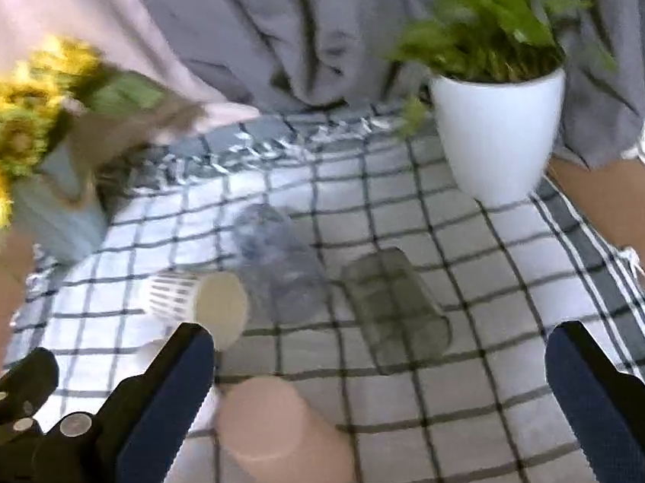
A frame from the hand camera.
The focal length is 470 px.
Would a 62 millimeters gap between the fingers be too small for the white plant pot located at 496,128?
A) Yes
B) No
Answer: A)
Across the image, toward the white plant pot located at 496,128, which way does the white cup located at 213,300 need to go? Left or right?
A) left
B) right
Answer: B)
The white cup remains still. In the picture, must the white plant pot located at 496,128 travel down or up to get to it?
A) up
B) down
Answer: B)
